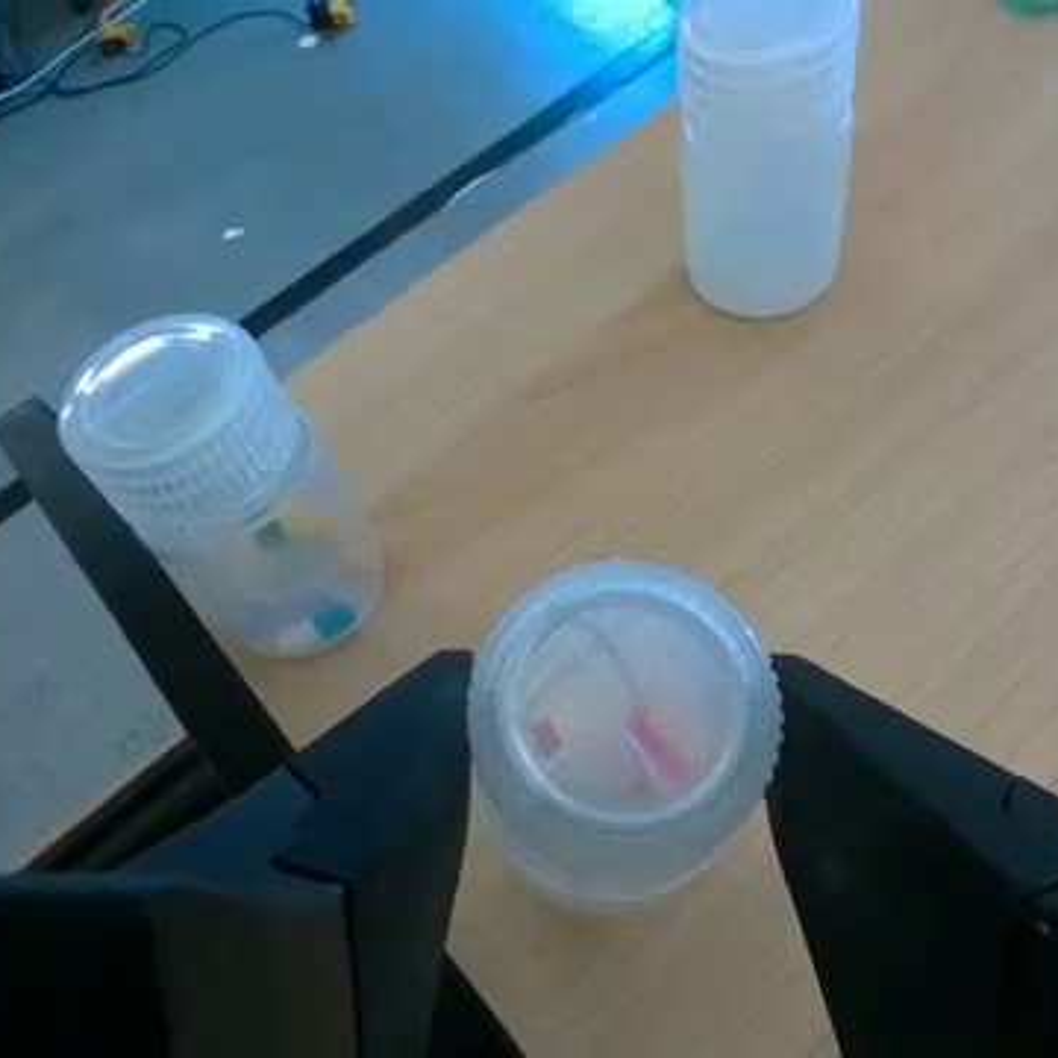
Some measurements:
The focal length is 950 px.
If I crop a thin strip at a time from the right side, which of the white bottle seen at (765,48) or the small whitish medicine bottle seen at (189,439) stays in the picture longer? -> The small whitish medicine bottle.
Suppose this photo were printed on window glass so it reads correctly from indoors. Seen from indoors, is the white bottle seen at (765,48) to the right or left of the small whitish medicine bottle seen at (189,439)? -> Right.
